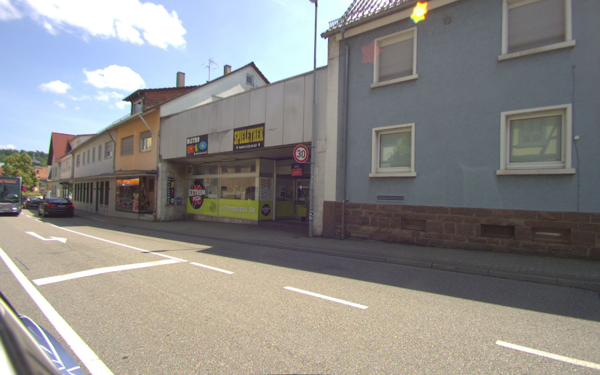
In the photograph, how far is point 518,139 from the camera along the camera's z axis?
24.3 feet

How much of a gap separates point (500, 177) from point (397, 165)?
8.66 ft

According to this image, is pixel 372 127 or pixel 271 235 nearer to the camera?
pixel 372 127

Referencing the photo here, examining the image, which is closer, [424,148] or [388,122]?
[424,148]

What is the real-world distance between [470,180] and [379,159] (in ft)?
8.56

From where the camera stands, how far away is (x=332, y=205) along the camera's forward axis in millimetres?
10351

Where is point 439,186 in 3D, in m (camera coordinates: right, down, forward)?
(3.84, -0.01, 8.29)

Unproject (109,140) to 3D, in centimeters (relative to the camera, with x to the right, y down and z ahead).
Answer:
(-1526, -369, 2564)

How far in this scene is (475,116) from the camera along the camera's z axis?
308 inches

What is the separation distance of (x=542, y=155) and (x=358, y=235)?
501cm

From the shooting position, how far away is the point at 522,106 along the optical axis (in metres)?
7.21

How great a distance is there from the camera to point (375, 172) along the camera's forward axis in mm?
9469

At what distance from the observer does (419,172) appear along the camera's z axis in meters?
8.64

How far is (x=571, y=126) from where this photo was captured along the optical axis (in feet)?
21.9

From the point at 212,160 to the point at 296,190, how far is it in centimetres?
477

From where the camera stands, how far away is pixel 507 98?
24.3ft

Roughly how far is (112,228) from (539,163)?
739 inches

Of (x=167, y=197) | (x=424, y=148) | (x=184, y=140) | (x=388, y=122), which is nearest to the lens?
(x=424, y=148)

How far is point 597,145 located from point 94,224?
23002 mm

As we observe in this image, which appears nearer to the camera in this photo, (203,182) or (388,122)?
(388,122)

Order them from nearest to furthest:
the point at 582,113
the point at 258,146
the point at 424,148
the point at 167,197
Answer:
the point at 582,113
the point at 424,148
the point at 258,146
the point at 167,197

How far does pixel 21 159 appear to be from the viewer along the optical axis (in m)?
77.5

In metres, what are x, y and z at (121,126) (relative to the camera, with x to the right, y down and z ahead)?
(-12.16, -4.09, 21.76)
